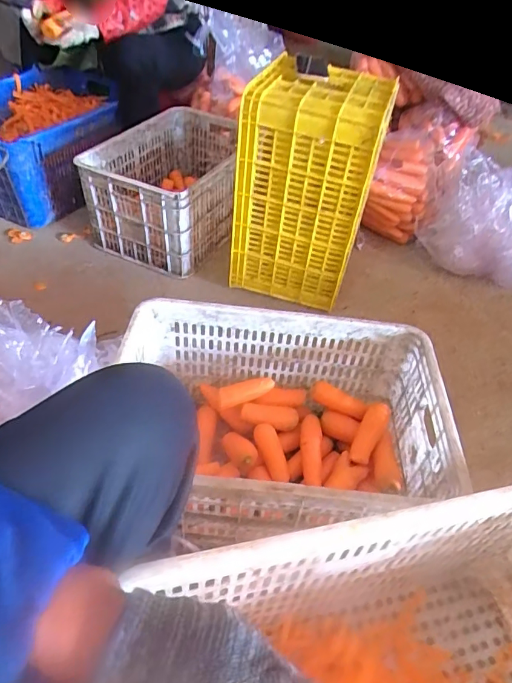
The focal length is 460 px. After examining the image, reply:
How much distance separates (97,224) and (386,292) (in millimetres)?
874

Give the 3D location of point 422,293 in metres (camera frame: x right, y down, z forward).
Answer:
(0.500, -0.145, 1.384)

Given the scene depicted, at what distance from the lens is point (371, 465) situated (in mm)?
852

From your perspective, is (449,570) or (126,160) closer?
(449,570)

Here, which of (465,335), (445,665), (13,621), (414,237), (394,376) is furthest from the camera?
(414,237)

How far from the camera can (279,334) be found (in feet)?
2.81

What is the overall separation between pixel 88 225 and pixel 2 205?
0.28 meters

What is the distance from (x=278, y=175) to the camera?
1029 mm

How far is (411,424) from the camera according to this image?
82.2 centimetres

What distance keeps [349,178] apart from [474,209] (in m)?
0.54

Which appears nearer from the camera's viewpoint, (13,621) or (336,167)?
(13,621)

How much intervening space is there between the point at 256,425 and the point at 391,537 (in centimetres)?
38.8

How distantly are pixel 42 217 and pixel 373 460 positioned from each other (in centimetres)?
125.9

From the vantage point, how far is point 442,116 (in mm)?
1548

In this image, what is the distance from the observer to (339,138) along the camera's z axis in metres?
0.98

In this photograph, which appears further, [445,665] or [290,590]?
[445,665]

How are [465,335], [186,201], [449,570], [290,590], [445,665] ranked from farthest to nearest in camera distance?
[465,335] > [186,201] > [449,570] > [445,665] > [290,590]

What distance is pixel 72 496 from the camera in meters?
0.38

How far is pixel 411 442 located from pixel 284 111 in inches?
29.69

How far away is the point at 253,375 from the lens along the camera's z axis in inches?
36.89

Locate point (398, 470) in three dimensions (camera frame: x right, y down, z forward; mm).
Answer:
(262, 237, 847)

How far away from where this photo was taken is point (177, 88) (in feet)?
5.44

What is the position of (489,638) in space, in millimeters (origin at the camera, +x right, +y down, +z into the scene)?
(370, 470, 728)
